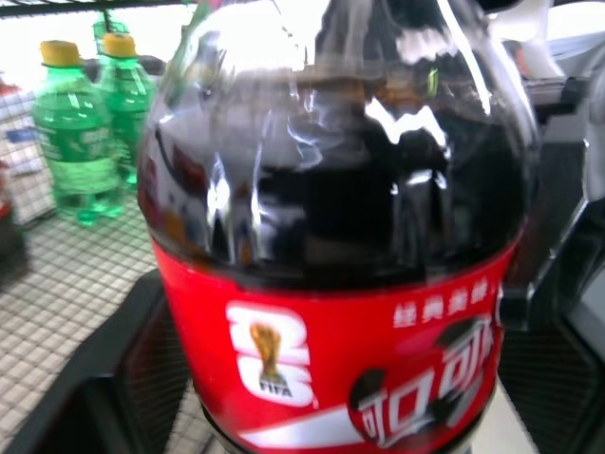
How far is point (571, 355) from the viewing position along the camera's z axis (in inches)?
2.40

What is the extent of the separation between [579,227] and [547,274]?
0.046 feet

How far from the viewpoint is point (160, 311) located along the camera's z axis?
0.068 meters

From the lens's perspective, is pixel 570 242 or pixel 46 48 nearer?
pixel 570 242

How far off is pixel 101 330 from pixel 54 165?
32.7cm

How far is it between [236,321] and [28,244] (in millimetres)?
327

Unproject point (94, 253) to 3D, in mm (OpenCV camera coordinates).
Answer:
(-186, 23, 333)

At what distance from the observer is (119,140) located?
0.365m

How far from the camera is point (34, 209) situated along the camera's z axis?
0.360 m

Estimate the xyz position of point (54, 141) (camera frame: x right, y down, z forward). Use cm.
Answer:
(-21.0, -7.2, 31.4)

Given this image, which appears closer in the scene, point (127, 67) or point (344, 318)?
point (344, 318)

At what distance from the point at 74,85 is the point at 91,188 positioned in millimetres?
91

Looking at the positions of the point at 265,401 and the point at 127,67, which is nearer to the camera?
the point at 265,401

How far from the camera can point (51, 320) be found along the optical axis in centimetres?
27.5

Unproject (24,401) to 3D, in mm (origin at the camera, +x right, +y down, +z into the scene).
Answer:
(-171, 108, 227)

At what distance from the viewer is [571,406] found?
0.061 m

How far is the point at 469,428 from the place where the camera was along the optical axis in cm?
6.9

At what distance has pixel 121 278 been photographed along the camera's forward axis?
0.315 metres

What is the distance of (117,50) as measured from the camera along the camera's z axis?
350mm

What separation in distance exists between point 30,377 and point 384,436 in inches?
10.61

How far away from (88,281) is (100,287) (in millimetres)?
12
